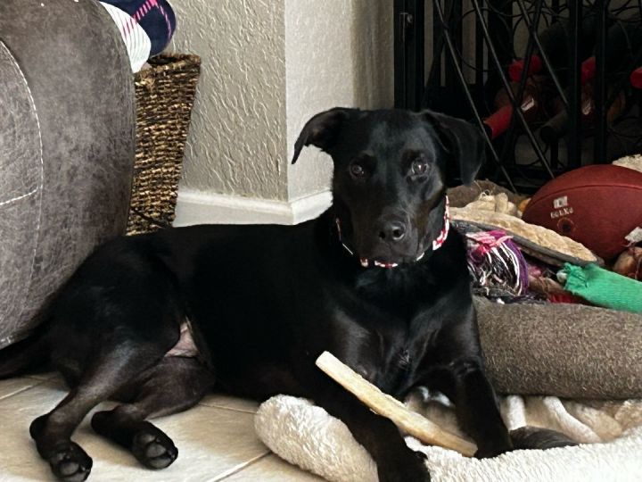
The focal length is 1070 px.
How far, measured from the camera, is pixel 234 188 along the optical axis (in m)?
3.45

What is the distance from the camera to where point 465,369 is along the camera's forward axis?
85.1 inches

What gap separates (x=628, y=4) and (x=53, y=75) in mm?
2219

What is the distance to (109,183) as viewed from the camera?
2604 millimetres

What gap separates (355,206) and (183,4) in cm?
152

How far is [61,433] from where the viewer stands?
2084 millimetres

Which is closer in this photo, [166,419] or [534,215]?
[166,419]

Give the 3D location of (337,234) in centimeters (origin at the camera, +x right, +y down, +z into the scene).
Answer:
(3, -1, 224)

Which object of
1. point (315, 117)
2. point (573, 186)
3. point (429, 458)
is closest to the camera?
point (429, 458)

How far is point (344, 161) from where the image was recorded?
2.16m

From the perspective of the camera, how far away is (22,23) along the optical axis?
94.7 inches

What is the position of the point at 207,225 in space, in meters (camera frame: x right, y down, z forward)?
(-0.27, -0.04, 2.52)

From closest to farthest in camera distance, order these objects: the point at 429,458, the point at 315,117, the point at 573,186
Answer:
the point at 429,458, the point at 315,117, the point at 573,186

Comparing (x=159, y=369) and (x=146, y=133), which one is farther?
(x=146, y=133)

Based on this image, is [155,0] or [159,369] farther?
[155,0]

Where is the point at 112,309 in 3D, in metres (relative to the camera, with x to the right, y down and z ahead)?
(-0.45, 0.15, 2.32)

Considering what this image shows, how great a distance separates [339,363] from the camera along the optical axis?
2031mm

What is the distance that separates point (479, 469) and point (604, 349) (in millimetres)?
543

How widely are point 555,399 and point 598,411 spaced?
0.31 feet

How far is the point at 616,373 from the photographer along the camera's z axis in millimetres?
2137

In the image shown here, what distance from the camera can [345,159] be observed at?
2156 millimetres

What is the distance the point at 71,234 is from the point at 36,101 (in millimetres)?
324

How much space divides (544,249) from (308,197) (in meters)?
0.92
